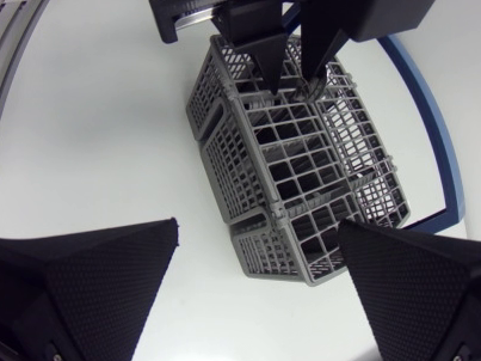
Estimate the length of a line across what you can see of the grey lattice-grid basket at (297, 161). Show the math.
Real span ≈ 17.9 cm
Opposite edges: (210, 182), (369, 120)
Apparent span = √((369 − 210)² + (182 − 120)²) = 171 px
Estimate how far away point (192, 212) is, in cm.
27.5
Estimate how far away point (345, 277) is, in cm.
32.5
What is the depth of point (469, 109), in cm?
53.6
